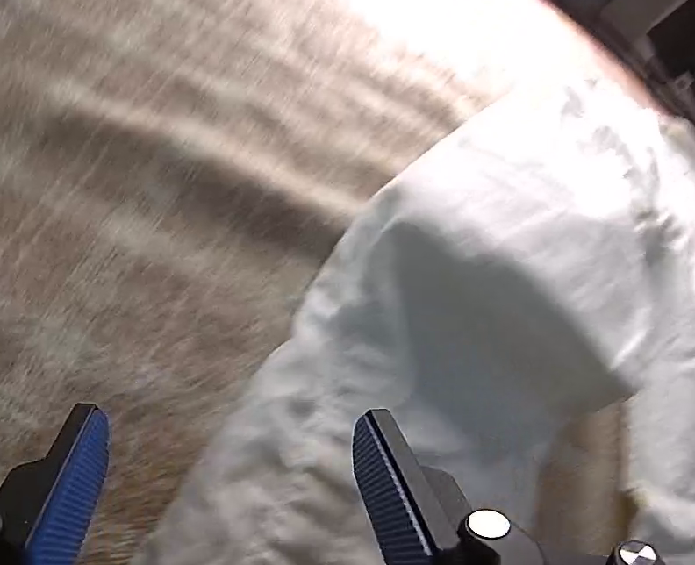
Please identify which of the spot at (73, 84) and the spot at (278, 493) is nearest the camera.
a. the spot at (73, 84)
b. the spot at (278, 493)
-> b
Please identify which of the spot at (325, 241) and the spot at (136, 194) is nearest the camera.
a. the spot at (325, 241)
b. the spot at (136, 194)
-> b
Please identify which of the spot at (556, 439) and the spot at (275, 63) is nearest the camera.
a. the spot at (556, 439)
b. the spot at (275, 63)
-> a
